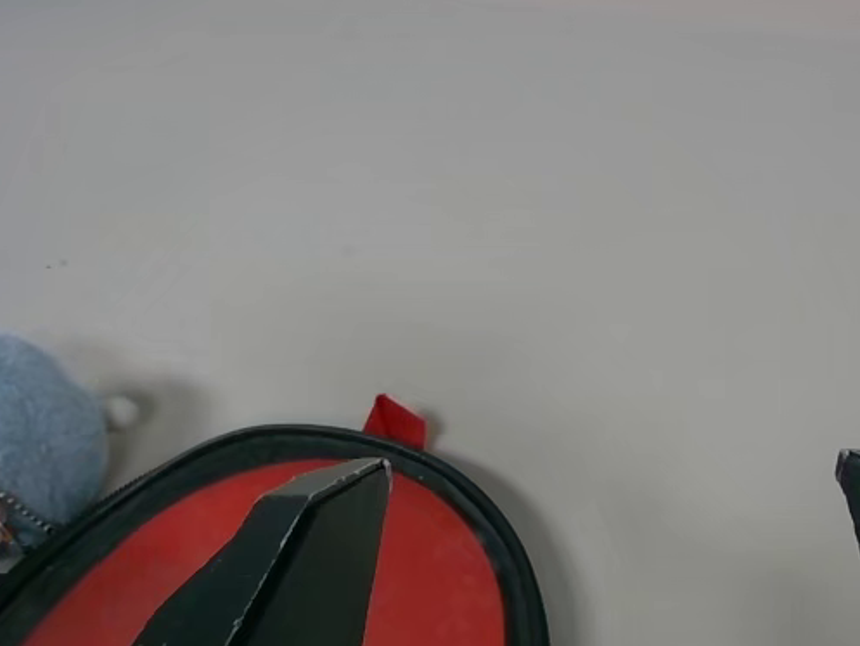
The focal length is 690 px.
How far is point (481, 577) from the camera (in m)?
0.203
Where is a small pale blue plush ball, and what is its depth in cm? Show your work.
Location: (47, 428)
Edges: (48, 354), (48, 522)
Span in the image = 522 - 354 = 168 px
True span ≈ 5.6 cm
Distance = focal length * true span / span in the image = 690 * 5.6 / 168 = 23.0 cm
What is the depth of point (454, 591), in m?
0.202
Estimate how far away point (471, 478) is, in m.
0.240
